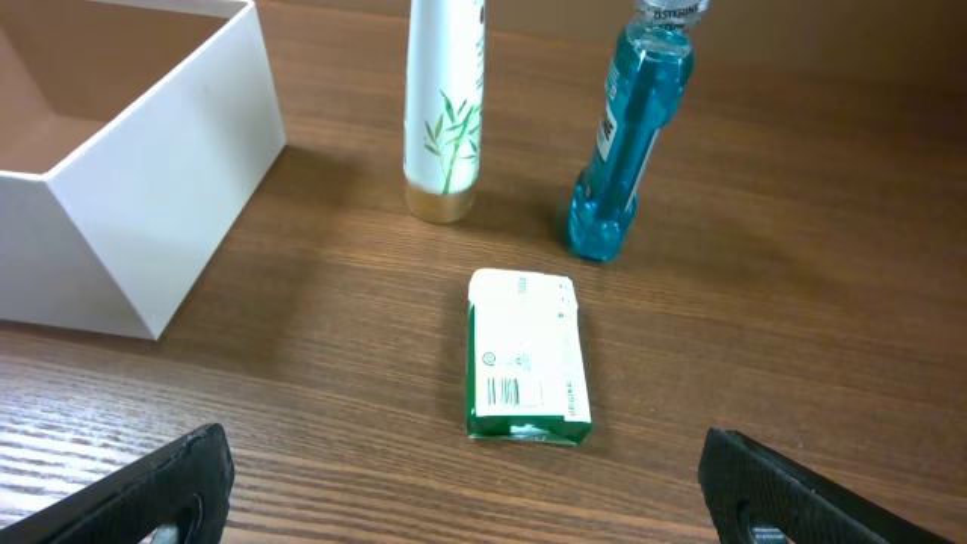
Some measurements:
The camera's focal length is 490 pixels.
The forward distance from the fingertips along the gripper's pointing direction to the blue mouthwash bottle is 18 centimeters.
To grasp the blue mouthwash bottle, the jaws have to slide right.
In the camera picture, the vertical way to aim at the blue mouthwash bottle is up.
